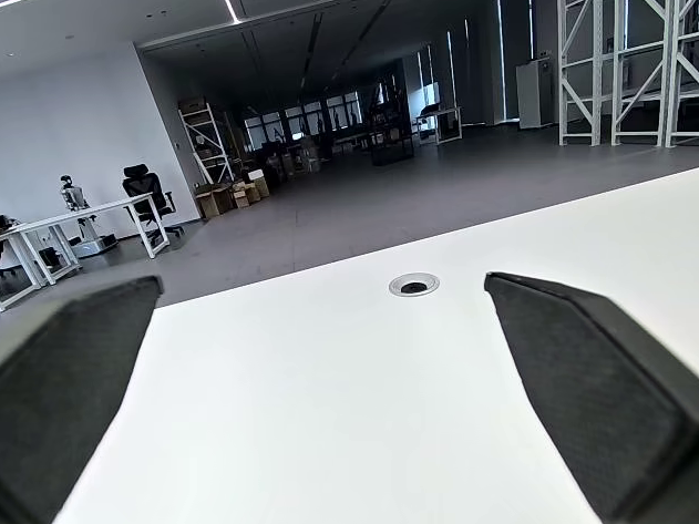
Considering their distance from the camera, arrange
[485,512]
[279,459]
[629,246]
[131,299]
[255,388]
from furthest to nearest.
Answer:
1. [629,246]
2. [255,388]
3. [279,459]
4. [485,512]
5. [131,299]

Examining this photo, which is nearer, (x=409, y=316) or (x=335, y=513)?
(x=335, y=513)

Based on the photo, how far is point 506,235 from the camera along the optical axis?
56.2 centimetres

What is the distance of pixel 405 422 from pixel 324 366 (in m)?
0.114

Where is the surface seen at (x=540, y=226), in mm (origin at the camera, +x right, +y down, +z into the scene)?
(319, -59, 567)

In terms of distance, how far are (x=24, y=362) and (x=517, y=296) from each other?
10.4 centimetres

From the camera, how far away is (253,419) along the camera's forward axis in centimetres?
27.9

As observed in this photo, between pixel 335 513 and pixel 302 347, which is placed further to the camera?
pixel 302 347

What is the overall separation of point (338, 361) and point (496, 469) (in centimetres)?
17.2

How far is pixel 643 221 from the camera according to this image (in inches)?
19.31

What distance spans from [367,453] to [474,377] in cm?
10.7

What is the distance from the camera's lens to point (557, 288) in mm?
73

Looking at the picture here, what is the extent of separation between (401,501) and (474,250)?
0.411 metres

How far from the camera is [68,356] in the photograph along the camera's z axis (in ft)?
0.222

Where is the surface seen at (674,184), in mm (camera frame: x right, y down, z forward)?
(590, -140, 614)

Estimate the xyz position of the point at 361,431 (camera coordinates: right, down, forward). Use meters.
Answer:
(0.009, 0.125, 0.241)

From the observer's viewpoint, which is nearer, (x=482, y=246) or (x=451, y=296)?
(x=451, y=296)

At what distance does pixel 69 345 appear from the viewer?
0.068 m

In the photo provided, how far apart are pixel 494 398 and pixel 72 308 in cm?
25.5

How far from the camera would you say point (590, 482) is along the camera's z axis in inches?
2.35

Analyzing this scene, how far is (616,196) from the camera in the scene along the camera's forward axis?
24.54 inches

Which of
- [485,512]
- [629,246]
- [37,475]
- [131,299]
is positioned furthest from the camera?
[629,246]

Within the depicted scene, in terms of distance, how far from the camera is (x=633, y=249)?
41.6 centimetres
